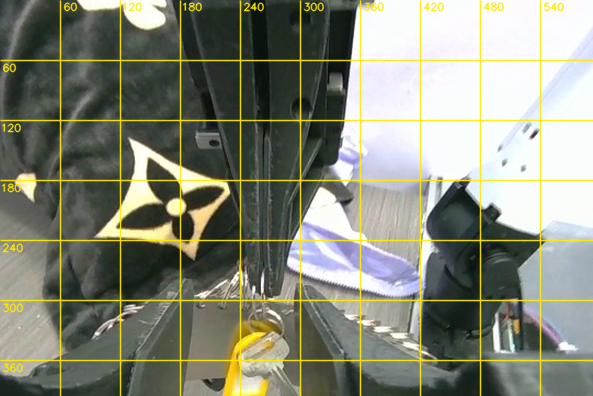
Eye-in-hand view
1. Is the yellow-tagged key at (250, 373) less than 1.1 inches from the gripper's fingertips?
No.
